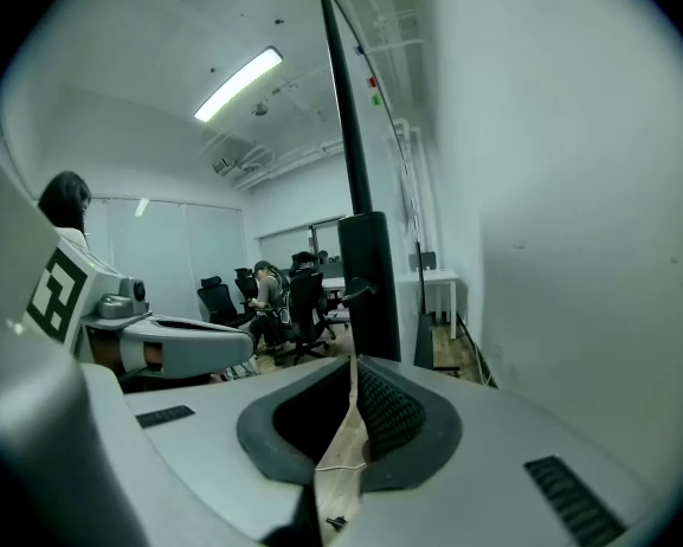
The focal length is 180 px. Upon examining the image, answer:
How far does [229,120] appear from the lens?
2166 millimetres

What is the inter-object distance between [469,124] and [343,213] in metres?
2.158

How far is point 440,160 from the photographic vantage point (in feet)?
6.666

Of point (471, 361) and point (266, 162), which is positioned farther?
point (266, 162)

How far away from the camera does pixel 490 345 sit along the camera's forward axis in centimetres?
107.3

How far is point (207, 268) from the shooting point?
2750mm

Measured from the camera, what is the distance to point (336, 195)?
2851 mm

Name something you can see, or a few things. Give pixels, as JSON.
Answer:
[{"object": "ceiling light", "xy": [238, 84]}]

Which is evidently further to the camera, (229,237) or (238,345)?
(229,237)

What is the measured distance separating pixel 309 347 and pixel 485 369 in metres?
1.804

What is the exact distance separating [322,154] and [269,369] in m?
3.113

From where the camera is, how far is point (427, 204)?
2.286m

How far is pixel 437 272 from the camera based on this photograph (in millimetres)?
2074

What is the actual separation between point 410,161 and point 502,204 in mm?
1977

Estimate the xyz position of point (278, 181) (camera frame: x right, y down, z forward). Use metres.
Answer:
(-1.294, -1.854, 3.307)

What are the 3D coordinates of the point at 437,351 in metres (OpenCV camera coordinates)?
(0.999, 0.826, 1.656)

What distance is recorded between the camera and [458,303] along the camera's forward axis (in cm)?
214.3

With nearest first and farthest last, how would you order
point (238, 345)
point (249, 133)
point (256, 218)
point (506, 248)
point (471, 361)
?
1. point (238, 345)
2. point (506, 248)
3. point (471, 361)
4. point (249, 133)
5. point (256, 218)
